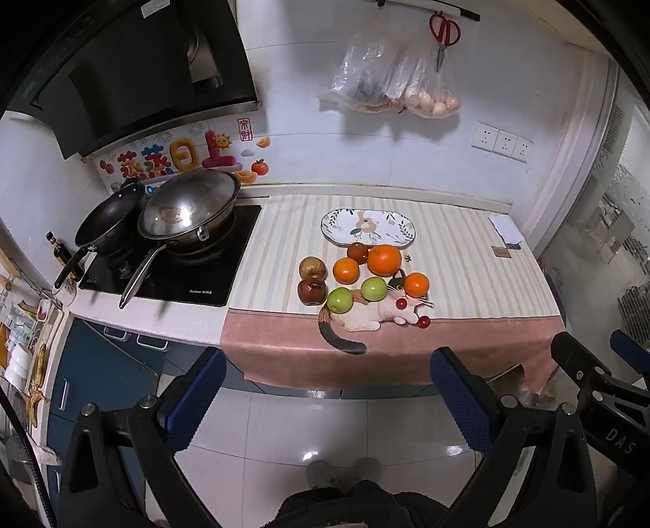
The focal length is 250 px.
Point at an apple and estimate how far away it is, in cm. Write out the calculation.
Pixel: (339, 301)
Opposite edges: (339, 287), (339, 313)
Size in pixels = 313 - 287 = 26 px
Physical size ≈ 5.7 cm
Distance = focal length · physical size / size in pixels = 250 · 5.7 / 26 = 54.8 cm
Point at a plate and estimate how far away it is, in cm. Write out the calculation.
Pixel: (344, 226)
Opposite edges: (320, 225), (415, 229)
Size in pixels = √((415 - 320)² + (229 - 225)²) = 95 px
Physical size ≈ 28.1 cm
Distance = focal length · physical size / size in pixels = 250 · 28.1 / 95 = 73.9 cm
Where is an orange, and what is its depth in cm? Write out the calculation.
Pixel: (384, 259)
Opposite edges: (368, 257), (400, 263)
Size in pixels = √((400 - 368)² + (263 - 257)²) = 33 px
Physical size ≈ 8.2 cm
Distance = focal length · physical size / size in pixels = 250 · 8.2 / 33 = 62.1 cm
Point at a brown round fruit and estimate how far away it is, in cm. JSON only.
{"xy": [357, 250], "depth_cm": 61.5}
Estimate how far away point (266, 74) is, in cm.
51.6
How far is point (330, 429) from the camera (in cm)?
103.0
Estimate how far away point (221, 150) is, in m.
0.71
